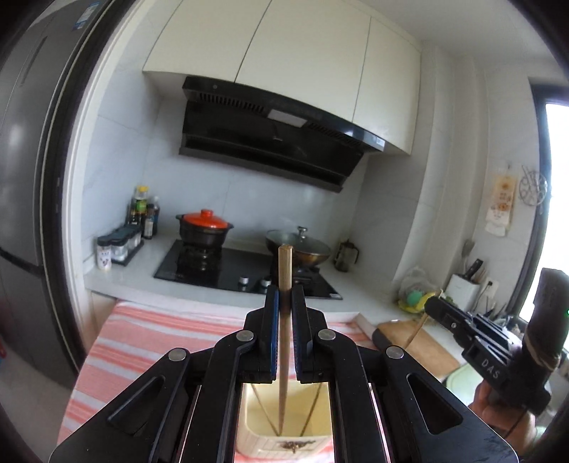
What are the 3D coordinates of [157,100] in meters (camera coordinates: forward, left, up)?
(0.801, 0.618, 0.667)

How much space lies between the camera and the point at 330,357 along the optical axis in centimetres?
6.9

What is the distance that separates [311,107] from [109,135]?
756 millimetres

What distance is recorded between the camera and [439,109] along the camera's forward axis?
767mm

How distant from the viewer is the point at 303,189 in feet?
4.035

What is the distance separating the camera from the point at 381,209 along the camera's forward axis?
1.115 m

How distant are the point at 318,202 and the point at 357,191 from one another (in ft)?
0.948

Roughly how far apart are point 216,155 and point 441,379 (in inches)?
49.38

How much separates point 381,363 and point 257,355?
4.6cm

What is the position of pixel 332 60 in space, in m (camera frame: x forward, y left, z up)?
(0.698, -0.211, 0.747)

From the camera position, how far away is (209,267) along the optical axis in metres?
0.845

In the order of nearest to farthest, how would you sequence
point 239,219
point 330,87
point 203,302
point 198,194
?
point 203,302 → point 330,87 → point 198,194 → point 239,219

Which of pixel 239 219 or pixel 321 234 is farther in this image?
pixel 321 234

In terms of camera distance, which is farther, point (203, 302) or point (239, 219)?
point (239, 219)

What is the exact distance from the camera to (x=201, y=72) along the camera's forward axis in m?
0.598

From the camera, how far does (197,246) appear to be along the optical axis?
0.840 meters

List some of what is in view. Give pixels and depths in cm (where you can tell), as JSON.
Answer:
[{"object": "wooden chopstick", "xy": [283, 342], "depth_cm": 11.5}, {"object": "fridge", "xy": [28, 214]}, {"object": "cream utensil holder", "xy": [288, 433]}, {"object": "red-and-white striped tablecloth", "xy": [142, 338], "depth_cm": 44.5}]

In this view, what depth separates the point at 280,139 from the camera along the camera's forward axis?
0.951 m
